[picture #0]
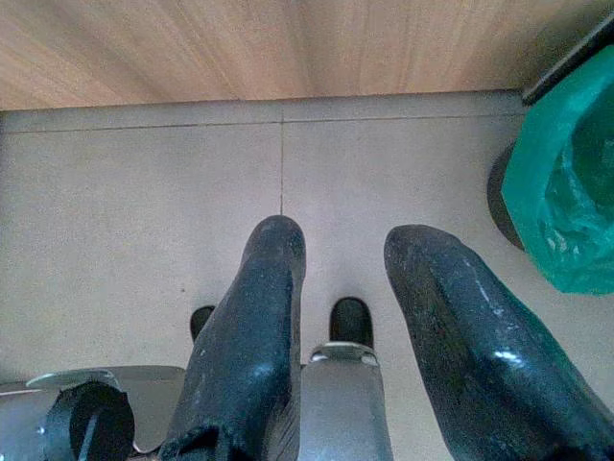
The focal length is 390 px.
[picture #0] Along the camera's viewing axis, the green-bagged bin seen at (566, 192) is 41 centimetres out.
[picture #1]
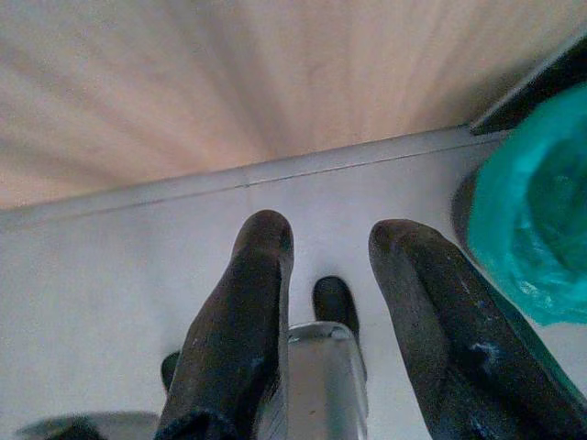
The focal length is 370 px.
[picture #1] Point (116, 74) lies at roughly 31 centimetres from the camera.
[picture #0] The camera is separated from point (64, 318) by 71 centimetres.
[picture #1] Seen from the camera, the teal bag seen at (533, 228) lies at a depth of 39 centimetres.
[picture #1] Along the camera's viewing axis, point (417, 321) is 7 centimetres out.
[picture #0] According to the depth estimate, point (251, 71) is 57 centimetres from the camera.
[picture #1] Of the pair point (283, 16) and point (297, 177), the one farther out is point (297, 177).
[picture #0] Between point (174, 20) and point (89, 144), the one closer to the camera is point (174, 20).
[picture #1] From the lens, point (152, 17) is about 25 centimetres away.
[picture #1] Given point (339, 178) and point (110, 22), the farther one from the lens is point (339, 178).
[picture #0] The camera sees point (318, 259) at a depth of 67 centimetres.
